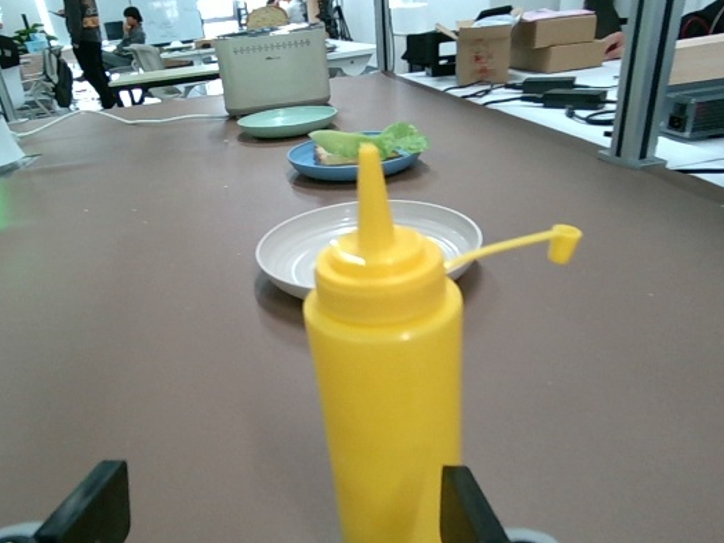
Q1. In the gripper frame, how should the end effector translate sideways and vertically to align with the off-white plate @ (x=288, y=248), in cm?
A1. Move 2.1 centimeters left and 5.1 centimeters up.

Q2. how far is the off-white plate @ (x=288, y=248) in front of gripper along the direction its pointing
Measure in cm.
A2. Approx. 36.1 centimeters.

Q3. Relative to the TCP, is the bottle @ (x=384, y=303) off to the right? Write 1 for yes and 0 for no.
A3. 1

